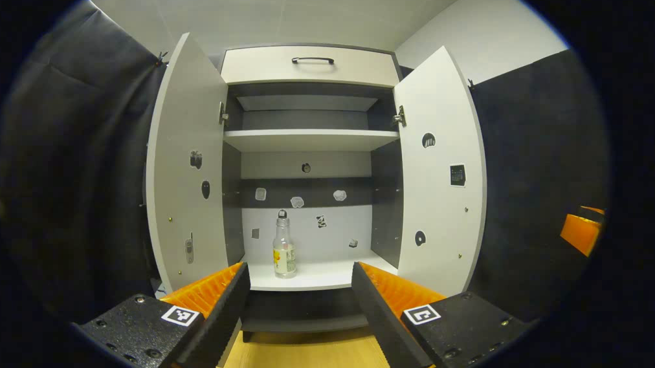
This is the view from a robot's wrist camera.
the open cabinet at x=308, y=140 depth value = 557 millimeters.
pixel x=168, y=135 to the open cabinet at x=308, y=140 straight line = 389 millimeters.
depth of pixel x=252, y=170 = 683 millimeters.
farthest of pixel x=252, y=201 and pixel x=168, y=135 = Pixel x=252, y=201.
